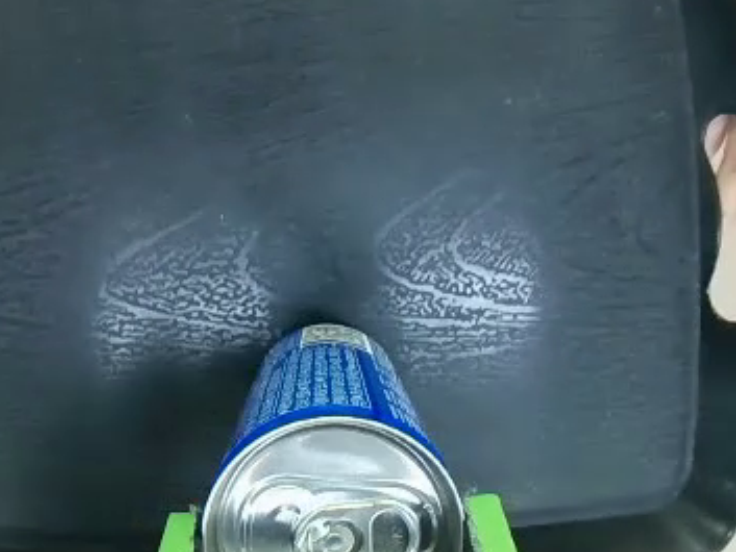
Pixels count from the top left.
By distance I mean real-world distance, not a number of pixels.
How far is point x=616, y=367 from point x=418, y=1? About 0.165 meters
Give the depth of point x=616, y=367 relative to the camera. About 0.300 meters
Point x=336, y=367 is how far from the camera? About 0.178 meters
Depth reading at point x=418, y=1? About 0.279 meters
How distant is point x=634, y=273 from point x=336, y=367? About 0.168 meters
